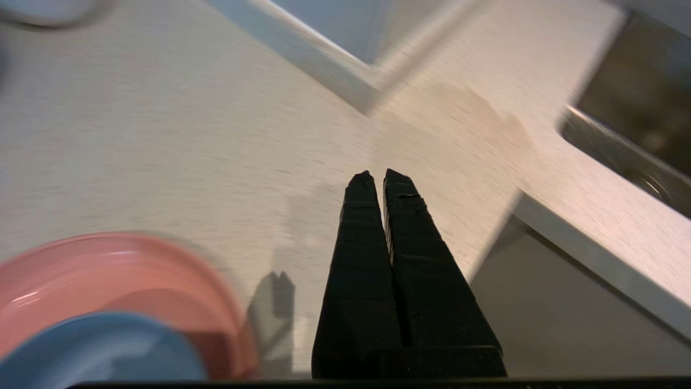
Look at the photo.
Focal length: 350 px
Question: Which of the point at 117,357 and the point at 51,240 is at the greater distance from the camera?
Answer: point at 51,240

Question: The pink plate at 108,270 from the blue bowl at 96,351, distance in millimeters? Just the number.
Answer: 55

Question: Give me the depth of the pink plate at 108,270. Report lengths in millimeters. Just the number.
Answer: 250

